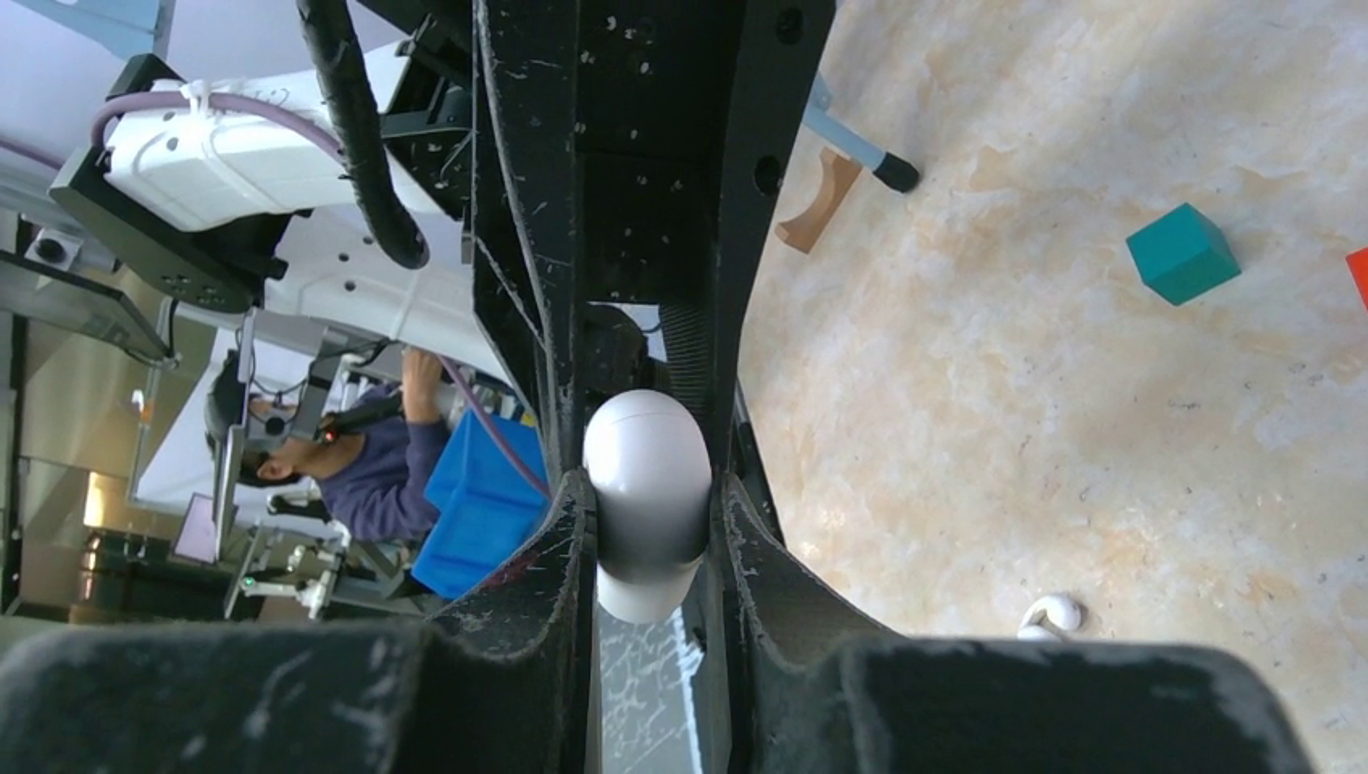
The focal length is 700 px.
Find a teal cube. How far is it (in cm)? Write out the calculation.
Position in the image: (1180, 250)
Edge pixels: (1162, 218), (1201, 292)
Size in pixels = √((1201 − 1162)² + (292 − 218)²) = 84 px
True size ≈ 3.3 cm
Distance from the camera = focal length × true size ÷ size in pixels = 700 × 3.3 ÷ 84 = 27.5 cm
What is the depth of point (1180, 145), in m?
0.305
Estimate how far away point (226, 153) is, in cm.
32.7
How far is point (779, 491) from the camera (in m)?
0.483
